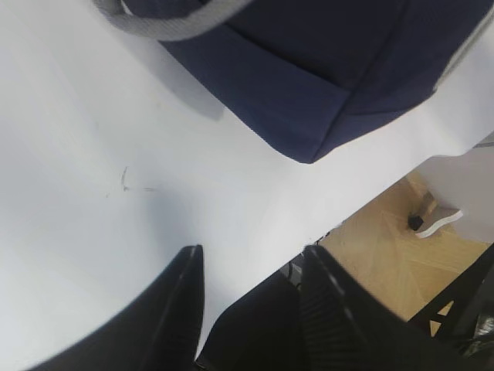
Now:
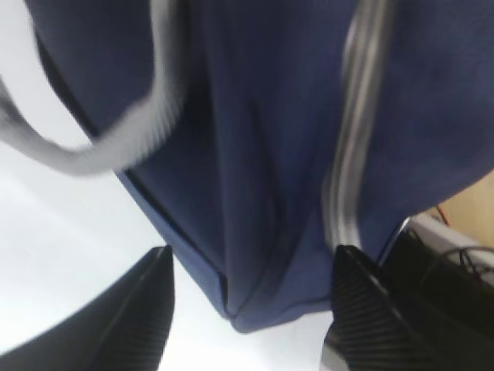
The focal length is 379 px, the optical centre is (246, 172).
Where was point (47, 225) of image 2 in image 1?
[5, 122]
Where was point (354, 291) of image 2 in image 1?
on the gripper
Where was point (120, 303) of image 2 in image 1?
on the gripper
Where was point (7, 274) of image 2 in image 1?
out of view
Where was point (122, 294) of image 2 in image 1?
on the gripper
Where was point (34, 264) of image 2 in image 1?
out of view
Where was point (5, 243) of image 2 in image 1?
out of view
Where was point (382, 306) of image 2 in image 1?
on the gripper
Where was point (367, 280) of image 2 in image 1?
on the gripper
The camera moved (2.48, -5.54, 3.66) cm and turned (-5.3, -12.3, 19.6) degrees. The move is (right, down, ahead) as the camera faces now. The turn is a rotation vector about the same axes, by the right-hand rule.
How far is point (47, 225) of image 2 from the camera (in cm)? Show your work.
Match in image 1: (5, 122)
Lens distortion: small
With the camera's turn undone = (5, 122) rotated by (5.3, 12.3, -19.6) degrees = (97, 157)
Shift in y = 157 - 225 = -68 px
Pixels from centre = 157 - 172 = -15 px
Depth = (focal length * move down - pixels from centre * move ahead) / shift = (379 * (-5.54) - (-15) * 3.66) / (-68) = (-2099.66 - (-54.9)) / (-68) = -2044.76 / (-68) = 30.1 cm
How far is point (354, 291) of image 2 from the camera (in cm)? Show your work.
Match in image 1: it moves with the camera, so can't triangulate
Depth by eye: about 9.9 cm
